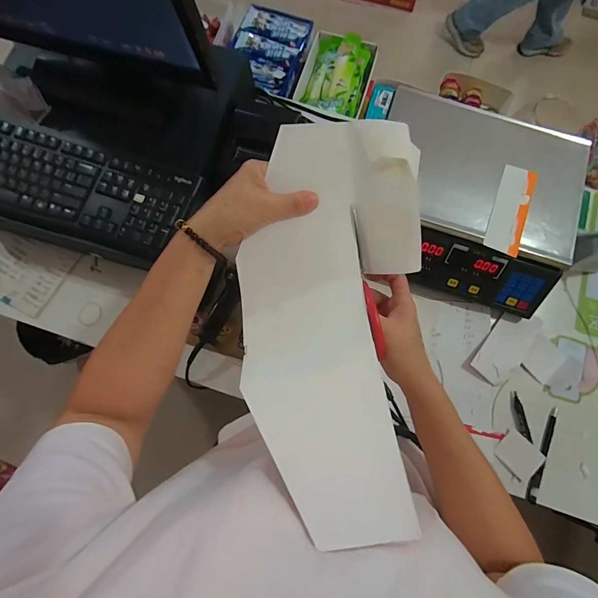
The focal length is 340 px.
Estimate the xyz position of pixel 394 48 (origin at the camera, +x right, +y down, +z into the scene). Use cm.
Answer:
(44.9, -117.2, 151.8)

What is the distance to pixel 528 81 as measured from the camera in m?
1.70

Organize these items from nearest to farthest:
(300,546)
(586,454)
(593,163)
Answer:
1. (300,546)
2. (586,454)
3. (593,163)

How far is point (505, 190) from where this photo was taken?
0.52 m

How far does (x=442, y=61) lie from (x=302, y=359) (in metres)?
1.80

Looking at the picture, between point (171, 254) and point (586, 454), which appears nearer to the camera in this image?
point (171, 254)

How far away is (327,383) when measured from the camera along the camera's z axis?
1.025 ft

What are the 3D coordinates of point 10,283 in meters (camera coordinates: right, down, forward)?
(-0.521, -0.032, 0.671)

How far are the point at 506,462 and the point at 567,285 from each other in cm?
33.8

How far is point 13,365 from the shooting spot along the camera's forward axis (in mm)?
1596

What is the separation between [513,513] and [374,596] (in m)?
0.21

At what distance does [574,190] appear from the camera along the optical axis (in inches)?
19.67

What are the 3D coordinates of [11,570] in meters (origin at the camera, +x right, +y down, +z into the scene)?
(-0.148, 0.140, 0.198)

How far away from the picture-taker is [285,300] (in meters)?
0.36

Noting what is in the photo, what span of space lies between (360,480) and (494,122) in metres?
0.57

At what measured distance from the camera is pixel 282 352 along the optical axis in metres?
0.34

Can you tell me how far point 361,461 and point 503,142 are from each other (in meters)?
0.54

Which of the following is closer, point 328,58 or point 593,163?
point 593,163

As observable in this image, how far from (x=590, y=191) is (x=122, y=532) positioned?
884 millimetres

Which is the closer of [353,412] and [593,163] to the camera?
[353,412]

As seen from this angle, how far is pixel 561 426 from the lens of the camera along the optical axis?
55.6 centimetres

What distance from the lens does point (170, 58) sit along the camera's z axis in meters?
0.50

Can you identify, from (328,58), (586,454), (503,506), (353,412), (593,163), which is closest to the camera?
(353,412)
